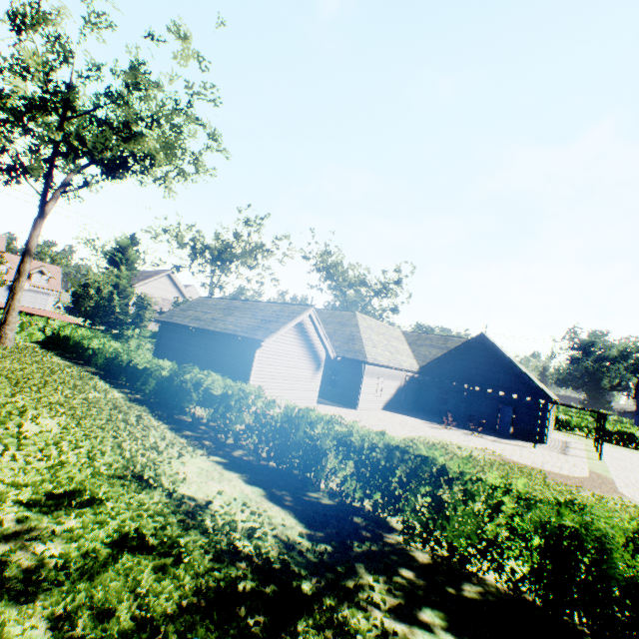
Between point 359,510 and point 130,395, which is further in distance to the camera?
point 130,395

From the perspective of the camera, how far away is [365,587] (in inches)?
190

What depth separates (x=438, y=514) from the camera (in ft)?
19.2

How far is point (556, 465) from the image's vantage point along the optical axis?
669 inches

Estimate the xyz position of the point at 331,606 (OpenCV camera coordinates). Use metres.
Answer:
(0.16, 3.77, 4.20)

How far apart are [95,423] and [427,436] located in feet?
51.7

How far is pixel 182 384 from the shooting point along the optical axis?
12164 mm

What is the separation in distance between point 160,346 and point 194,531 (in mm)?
18402

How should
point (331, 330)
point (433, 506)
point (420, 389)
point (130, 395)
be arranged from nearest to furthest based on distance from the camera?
point (433, 506), point (130, 395), point (331, 330), point (420, 389)

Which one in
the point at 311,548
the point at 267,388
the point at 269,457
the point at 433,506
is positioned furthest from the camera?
the point at 267,388

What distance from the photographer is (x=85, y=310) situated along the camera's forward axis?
2761cm

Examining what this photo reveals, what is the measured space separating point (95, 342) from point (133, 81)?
51.0ft

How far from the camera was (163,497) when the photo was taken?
539 cm

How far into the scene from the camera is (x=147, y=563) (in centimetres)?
377

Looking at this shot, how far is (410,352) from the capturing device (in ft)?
108

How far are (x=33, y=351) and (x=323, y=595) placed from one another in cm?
2301

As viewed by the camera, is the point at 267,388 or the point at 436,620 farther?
the point at 267,388

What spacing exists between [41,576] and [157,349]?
63.2 feet

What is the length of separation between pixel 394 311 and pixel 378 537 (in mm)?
46515

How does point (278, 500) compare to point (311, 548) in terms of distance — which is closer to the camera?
point (311, 548)

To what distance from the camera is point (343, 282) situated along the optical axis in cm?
4997

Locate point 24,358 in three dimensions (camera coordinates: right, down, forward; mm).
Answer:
(-13700, 1831, 14836)

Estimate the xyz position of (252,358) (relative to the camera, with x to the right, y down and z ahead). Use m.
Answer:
(-3.17, 1.86, 15.03)
